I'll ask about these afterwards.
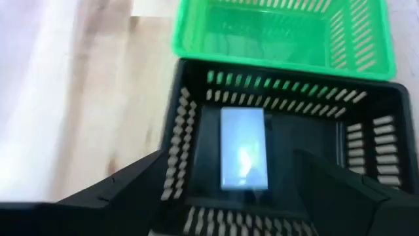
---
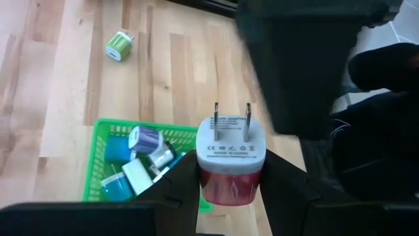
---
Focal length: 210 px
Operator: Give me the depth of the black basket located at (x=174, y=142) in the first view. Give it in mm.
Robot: It's roughly 140mm from the lens.
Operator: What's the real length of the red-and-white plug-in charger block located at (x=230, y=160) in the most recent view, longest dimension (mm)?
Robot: That's around 41mm.
